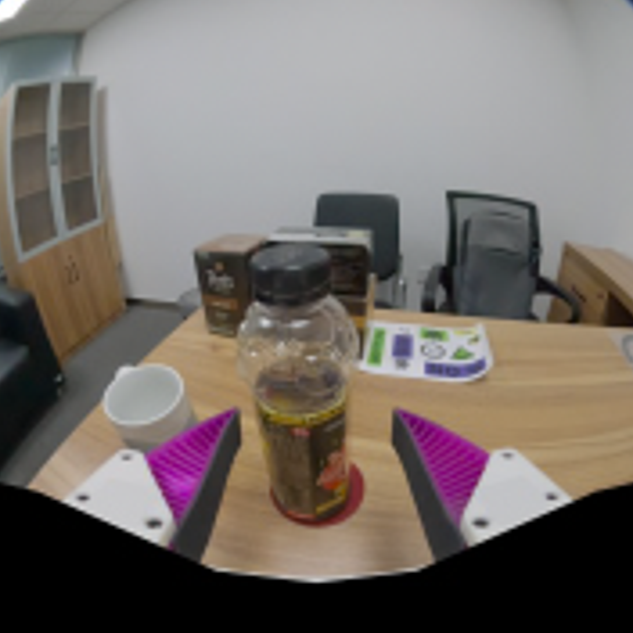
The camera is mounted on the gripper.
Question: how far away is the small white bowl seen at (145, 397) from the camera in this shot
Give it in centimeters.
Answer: 30.5 centimeters

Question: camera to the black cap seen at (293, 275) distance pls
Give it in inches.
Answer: 5.2 inches

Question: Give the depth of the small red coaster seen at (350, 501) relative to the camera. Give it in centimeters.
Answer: 25.7 centimeters

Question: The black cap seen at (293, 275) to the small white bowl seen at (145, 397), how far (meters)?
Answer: 0.271 meters

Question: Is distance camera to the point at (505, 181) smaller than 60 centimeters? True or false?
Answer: false

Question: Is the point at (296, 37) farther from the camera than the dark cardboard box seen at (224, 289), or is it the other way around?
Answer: the point at (296, 37)

